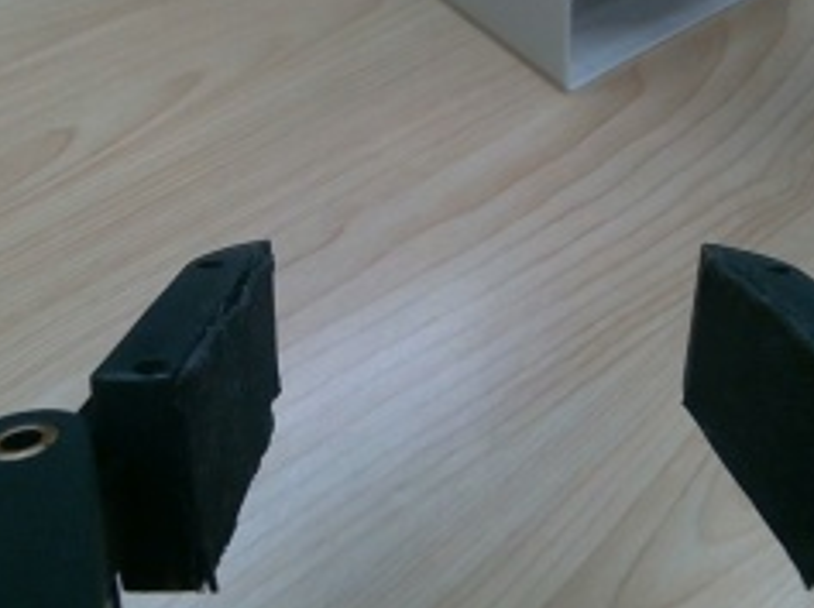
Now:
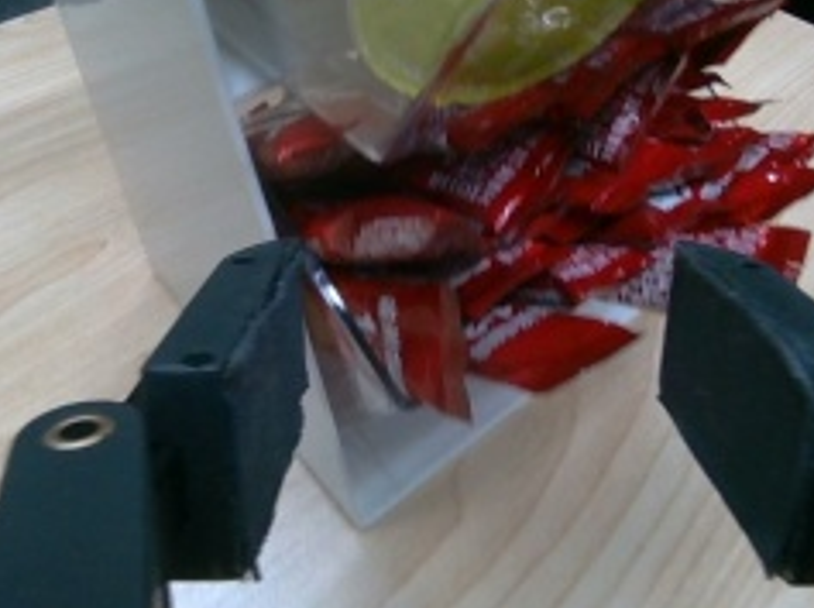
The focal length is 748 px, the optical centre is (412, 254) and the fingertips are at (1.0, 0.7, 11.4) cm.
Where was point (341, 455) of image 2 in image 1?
[570, 24]
